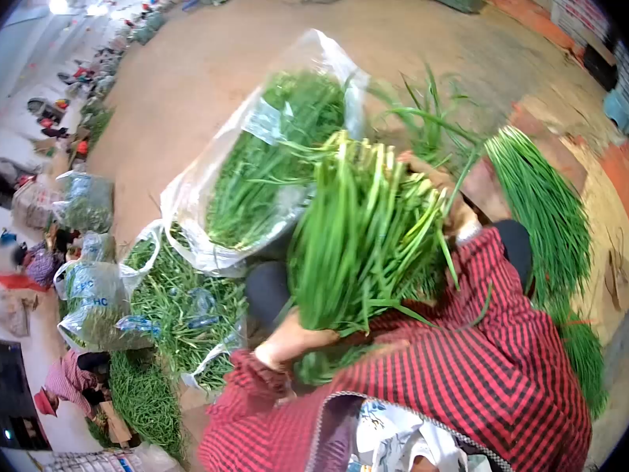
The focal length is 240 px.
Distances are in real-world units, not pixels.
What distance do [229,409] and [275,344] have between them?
0.133 meters

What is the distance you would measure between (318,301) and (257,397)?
17.6 centimetres

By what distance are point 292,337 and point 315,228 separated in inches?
6.37

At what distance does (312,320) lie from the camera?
0.329 metres

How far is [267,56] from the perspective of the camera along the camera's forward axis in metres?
1.483

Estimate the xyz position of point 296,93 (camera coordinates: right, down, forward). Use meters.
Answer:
(-0.042, -0.359, 0.532)

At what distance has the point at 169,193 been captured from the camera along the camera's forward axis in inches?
20.94

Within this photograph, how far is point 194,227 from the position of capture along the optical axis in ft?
2.016

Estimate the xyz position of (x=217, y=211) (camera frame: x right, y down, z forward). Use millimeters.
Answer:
(-260, -65, 613)

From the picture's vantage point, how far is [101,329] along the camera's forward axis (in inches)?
30.79

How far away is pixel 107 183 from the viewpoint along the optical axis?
1717mm

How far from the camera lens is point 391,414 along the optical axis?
179 mm

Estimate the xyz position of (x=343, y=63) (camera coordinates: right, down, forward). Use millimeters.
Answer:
(65, -362, 409)

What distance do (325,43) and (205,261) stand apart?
2.004ft

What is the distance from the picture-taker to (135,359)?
3.726 ft

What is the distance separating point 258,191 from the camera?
57.2cm

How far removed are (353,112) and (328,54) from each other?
0.146 m

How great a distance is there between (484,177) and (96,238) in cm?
231.4
